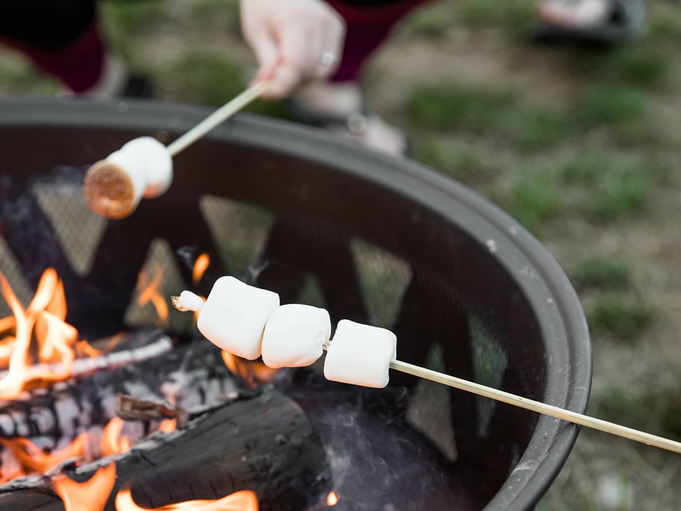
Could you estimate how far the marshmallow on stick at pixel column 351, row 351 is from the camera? Around 532 mm.
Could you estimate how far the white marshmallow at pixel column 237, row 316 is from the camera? Around 541 mm.
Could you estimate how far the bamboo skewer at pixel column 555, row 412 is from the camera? Around 522 mm.
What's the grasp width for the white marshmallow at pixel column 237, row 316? I'd estimate 29 mm.
